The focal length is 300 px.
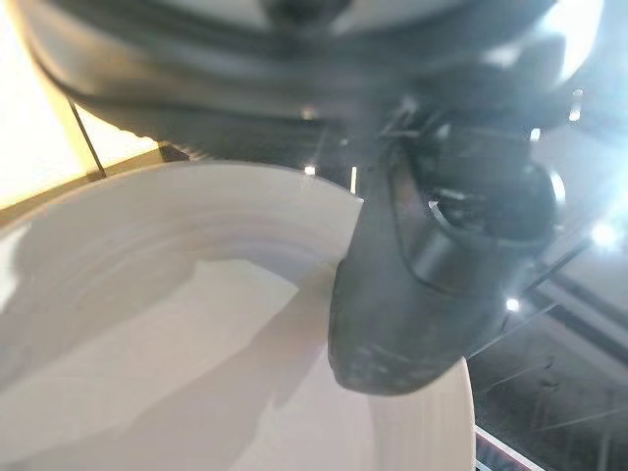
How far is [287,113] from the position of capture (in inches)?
2.37

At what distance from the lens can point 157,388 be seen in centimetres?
6.3

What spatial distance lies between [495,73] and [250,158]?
5.5 centimetres

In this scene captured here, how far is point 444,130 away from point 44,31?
0.371ft

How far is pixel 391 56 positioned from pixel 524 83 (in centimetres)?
3.2

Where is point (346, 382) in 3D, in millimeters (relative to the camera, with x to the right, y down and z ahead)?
(4, 29, 66)

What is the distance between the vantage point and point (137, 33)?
55mm

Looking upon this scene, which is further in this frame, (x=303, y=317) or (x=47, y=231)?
(x=303, y=317)

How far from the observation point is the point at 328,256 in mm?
75

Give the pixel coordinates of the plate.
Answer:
[166, 324]

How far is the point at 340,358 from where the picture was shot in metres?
0.064

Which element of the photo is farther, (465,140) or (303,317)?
(303,317)

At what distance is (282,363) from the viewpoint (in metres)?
0.073

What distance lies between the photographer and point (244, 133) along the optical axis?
6.6 cm

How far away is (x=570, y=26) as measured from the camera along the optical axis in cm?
6.7

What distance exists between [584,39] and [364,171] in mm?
62

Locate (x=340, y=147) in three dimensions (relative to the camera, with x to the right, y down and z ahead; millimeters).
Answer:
(3, -21, 63)
